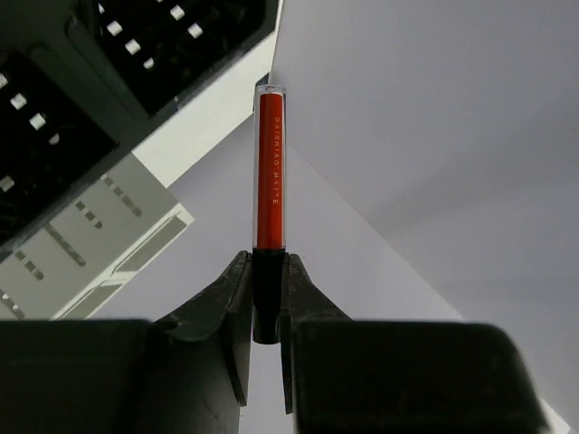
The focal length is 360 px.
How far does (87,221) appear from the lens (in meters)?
0.305

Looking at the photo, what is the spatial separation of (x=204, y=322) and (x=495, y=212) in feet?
1.557

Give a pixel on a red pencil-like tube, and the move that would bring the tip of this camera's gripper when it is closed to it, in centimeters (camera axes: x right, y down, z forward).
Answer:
[270,173], offset (0.0, -3.5, -0.9)

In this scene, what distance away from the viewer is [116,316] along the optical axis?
677 mm

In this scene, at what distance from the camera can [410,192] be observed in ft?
1.851

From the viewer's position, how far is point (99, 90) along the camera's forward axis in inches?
4.93

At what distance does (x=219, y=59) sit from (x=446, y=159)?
363 millimetres

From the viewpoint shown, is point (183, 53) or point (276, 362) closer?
point (183, 53)

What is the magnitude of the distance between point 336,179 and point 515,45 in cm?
46.2

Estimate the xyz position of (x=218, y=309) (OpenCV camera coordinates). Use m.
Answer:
(-0.015, 0.022, 0.086)

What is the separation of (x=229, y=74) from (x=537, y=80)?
365mm

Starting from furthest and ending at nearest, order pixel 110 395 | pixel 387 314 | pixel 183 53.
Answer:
pixel 387 314 → pixel 183 53 → pixel 110 395

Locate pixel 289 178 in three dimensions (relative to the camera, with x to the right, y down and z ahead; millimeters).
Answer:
(14, -89, 762)

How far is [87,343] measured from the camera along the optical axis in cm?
3.3

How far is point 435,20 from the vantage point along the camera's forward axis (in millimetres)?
320

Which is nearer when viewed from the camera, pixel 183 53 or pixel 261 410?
pixel 183 53

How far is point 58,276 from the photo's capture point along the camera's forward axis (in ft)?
0.972

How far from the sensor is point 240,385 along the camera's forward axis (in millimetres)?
93
